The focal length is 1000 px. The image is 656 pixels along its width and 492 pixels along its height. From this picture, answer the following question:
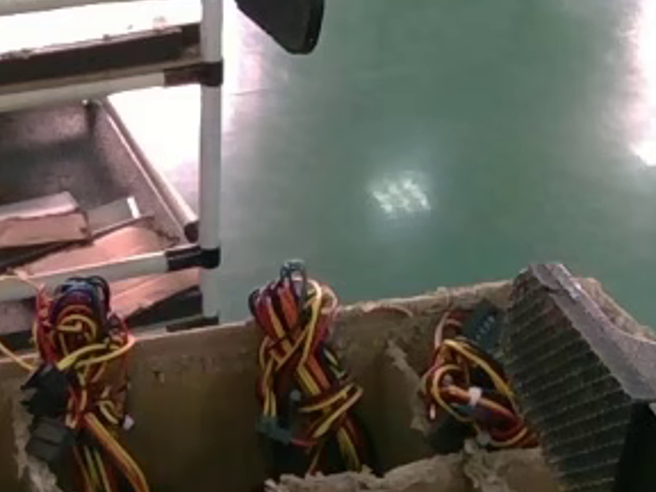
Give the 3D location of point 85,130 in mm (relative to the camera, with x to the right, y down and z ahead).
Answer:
(-455, -216, 1820)

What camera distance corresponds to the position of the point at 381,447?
0.509 m

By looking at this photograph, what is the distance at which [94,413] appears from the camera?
422 millimetres

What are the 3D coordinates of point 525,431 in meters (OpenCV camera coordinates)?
(0.083, 0.082, 0.463)

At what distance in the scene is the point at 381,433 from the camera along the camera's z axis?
0.507m

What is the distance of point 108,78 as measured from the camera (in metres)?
1.160

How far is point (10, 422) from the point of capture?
438 millimetres

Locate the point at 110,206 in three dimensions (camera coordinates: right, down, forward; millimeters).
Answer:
(-358, -65, 1602)

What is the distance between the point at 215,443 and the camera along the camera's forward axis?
0.498 metres

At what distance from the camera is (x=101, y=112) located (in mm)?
1865

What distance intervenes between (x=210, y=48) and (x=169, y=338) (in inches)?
31.48

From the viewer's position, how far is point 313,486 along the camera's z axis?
1.387ft

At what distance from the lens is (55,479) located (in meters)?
0.434
